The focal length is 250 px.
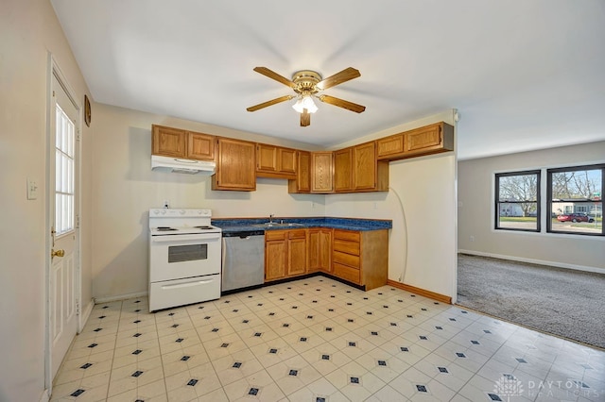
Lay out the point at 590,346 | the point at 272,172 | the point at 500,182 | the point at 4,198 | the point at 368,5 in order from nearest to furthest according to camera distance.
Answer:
the point at 4,198 < the point at 368,5 < the point at 590,346 < the point at 272,172 < the point at 500,182

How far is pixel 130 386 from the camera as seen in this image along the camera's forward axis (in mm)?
1776

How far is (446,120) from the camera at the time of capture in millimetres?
3391

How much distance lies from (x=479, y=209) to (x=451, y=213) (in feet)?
13.4

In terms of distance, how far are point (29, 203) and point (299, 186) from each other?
12.1 ft

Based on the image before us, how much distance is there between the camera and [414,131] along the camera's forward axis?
3.52 meters

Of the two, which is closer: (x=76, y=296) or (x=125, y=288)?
(x=76, y=296)

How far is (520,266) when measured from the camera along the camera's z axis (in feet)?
17.6

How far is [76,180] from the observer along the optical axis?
2473mm

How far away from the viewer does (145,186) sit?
354 cm

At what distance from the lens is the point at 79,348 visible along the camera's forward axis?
222 cm

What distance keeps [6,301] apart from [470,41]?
130 inches

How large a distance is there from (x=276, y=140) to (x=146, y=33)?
2973mm

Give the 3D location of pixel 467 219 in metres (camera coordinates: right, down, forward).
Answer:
(4.51, 0.50, 6.77)

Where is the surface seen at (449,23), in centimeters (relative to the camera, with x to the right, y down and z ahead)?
(105, -128, 177)

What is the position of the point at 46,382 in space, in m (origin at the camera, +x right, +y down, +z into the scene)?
(-1.70, 1.21, 1.64)

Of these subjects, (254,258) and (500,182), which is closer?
(254,258)

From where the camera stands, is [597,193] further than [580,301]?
Yes

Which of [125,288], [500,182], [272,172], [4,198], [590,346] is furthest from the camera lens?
[500,182]

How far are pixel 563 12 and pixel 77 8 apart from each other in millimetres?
3323

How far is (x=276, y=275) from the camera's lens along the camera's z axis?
13.4 feet

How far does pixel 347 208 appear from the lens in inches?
198

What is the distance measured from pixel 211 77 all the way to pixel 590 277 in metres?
7.03
